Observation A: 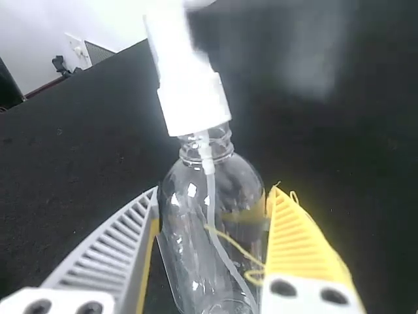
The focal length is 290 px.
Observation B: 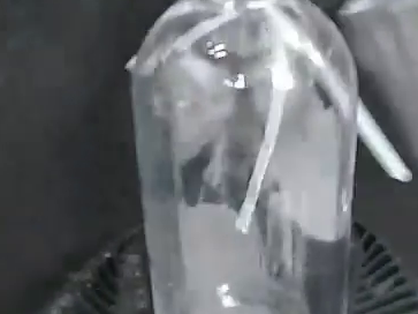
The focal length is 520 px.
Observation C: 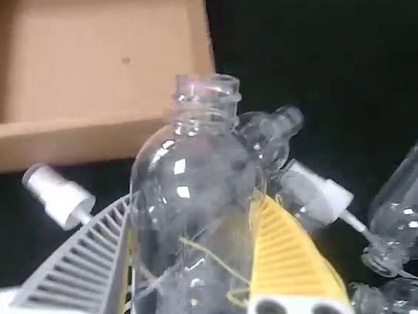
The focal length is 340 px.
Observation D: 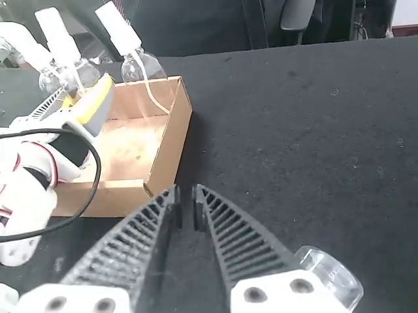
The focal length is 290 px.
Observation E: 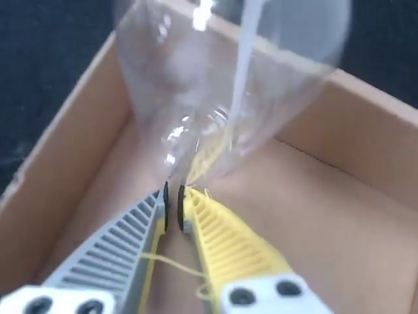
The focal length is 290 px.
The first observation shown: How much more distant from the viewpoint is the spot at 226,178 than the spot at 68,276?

31 mm.

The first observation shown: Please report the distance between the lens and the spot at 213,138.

106 mm.

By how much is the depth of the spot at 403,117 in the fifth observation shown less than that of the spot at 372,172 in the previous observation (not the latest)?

132 mm.

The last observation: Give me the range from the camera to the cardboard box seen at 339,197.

174 mm.

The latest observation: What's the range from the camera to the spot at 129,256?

92 mm.

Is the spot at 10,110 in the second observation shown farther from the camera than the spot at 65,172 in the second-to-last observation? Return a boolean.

False

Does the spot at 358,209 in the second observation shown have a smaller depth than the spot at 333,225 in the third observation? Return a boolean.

True

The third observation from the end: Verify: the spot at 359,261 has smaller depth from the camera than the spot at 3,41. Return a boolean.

True

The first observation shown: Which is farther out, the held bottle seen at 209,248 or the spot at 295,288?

The held bottle seen at 209,248.

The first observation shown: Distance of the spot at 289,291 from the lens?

78 mm.

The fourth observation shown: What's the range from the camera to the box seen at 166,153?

281 mm.

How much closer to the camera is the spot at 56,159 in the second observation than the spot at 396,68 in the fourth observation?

202 mm.

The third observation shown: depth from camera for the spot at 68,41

318 mm.

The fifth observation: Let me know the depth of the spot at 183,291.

153 mm.

